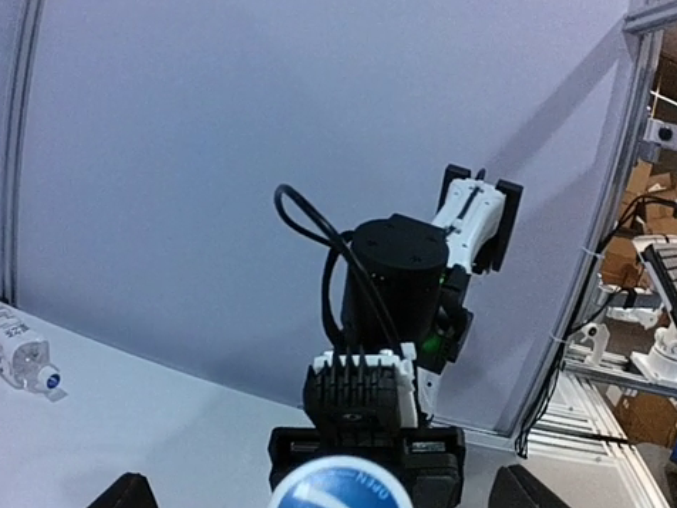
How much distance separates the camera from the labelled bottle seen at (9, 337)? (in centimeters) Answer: In this image, the depth of the labelled bottle seen at (9, 337) is roughly 57.8 centimeters.
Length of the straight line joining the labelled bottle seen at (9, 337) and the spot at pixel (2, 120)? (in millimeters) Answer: The labelled bottle seen at (9, 337) and the spot at pixel (2, 120) sit about 393 millimeters from each other.
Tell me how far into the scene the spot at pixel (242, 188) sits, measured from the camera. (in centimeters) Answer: The spot at pixel (242, 188) lies at roughly 72.1 centimeters from the camera.
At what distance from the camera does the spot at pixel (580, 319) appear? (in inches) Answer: The spot at pixel (580, 319) lies at roughly 27.7 inches from the camera.
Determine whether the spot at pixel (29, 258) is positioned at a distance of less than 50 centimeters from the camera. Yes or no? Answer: No
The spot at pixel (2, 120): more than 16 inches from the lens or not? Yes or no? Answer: Yes
